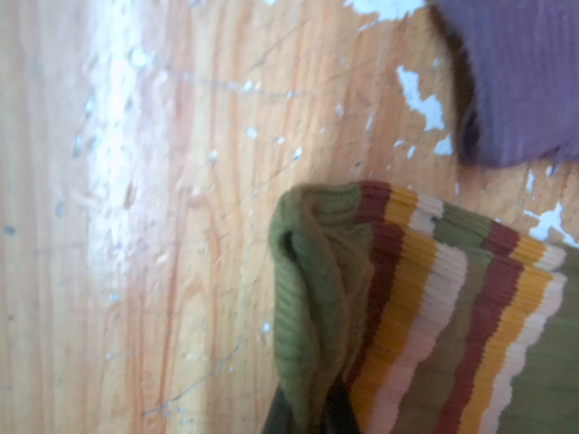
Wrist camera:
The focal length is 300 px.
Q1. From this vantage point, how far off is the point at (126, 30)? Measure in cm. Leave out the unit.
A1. 7.4

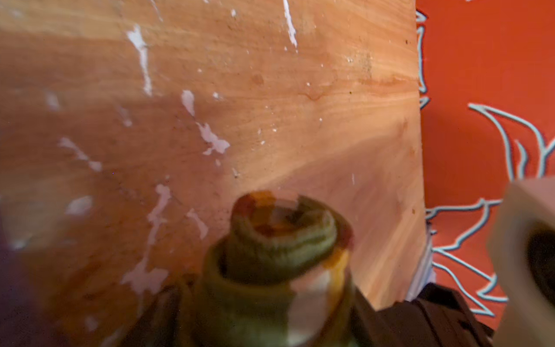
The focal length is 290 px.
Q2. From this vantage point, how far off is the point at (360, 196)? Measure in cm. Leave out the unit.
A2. 27.4

